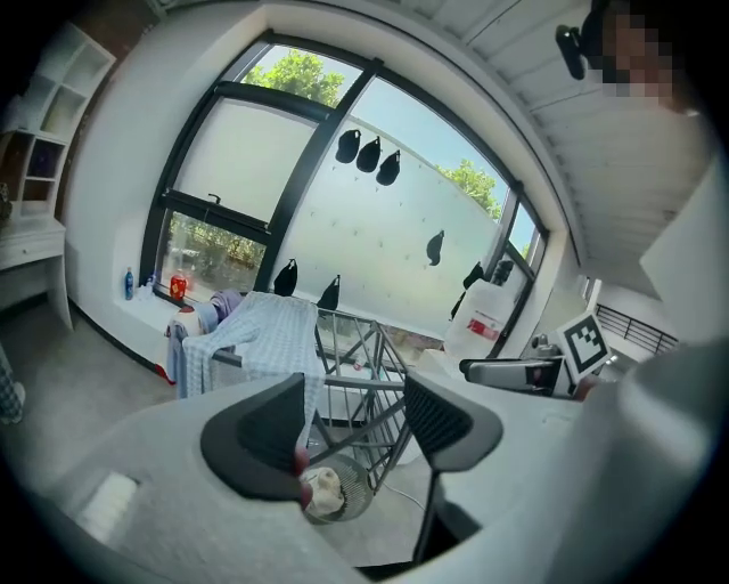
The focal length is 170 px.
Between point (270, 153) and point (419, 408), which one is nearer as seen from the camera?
point (419, 408)

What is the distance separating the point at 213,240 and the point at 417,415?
4.280 feet

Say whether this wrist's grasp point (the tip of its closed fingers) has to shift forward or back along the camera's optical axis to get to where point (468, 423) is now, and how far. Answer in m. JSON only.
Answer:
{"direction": "back", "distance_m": 0.066}

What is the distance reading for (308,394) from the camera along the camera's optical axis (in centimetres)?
36.0

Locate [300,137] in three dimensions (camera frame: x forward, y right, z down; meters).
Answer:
(0.790, -0.351, -0.909)

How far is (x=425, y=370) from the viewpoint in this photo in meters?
0.867

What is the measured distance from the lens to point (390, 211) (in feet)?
3.547

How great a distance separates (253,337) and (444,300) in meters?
1.423

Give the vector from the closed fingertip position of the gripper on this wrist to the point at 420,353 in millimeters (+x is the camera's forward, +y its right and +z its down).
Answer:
(1463, 591, 557)

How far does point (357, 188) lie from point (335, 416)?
1.527 m

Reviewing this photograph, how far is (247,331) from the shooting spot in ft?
1.421

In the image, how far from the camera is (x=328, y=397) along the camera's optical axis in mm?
933

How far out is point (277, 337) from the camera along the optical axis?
1.518ft

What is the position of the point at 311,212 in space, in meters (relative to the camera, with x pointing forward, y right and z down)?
(0.977, -0.292, -0.475)

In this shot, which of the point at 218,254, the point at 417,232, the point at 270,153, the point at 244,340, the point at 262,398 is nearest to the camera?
the point at 262,398

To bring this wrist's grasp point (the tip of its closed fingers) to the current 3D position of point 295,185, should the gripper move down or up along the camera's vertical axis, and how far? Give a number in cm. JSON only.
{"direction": "up", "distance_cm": 63.0}

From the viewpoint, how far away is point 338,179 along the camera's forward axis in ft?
3.124

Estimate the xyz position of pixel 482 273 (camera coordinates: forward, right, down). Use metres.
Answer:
(1.342, 1.096, -0.155)

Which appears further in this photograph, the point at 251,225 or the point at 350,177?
the point at 350,177

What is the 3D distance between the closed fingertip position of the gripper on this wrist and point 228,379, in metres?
0.423

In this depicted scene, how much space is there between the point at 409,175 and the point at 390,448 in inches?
61.59

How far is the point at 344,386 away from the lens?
38.0 cm

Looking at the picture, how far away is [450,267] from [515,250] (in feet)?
2.960

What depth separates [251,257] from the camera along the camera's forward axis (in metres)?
0.947

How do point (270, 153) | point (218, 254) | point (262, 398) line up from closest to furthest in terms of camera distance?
1. point (262, 398)
2. point (270, 153)
3. point (218, 254)

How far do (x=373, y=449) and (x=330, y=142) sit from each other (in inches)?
67.21
